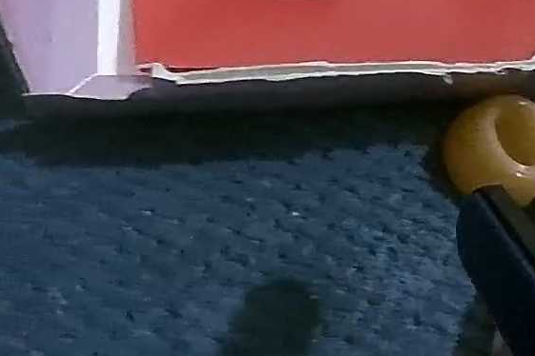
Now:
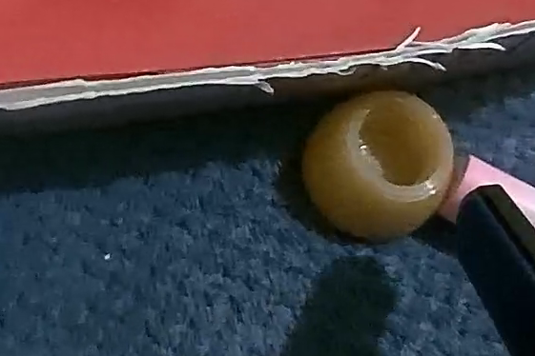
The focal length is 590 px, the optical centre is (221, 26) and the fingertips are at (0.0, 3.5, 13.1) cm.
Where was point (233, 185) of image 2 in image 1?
[390, 161]
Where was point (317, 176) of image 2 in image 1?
[455, 158]
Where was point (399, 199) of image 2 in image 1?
[521, 177]
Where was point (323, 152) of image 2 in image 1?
[462, 139]
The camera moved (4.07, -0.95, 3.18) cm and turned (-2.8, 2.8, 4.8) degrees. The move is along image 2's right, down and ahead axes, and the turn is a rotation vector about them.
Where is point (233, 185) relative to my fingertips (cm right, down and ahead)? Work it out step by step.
Match in image 1: (390, 161)
Lens distortion: too large to triangulate
Depth: about 13.4 cm
Right of the camera = (x - centre x) * depth / focal length = (233 - 221) * 13.4 / 590 = 0.3 cm
Down from the camera = (y - centre y) * depth / focal length = (185 - 26) * 13.4 / 590 = 3.6 cm
Offset = (right, down, depth) - fingertips = (0.3, 3.6, 13.4) - (0.0, 3.5, 13.1) = (0.3, 0.1, 0.3) cm
Would closing now pinch that exact spot? yes
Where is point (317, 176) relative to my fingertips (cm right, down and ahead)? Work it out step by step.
Match in image 1: (455, 158)
Lens distortion: too large to triangulate
Depth: about 12.9 cm
Right of the camera: about 2.2 cm
Down from the camera: about 3.4 cm
Offset = (right, down, depth) - fingertips = (2.2, 3.4, 12.9) - (0.0, 3.5, 13.1) = (2.2, -0.1, -0.2) cm
Would closing now pinch that exact spot? maybe
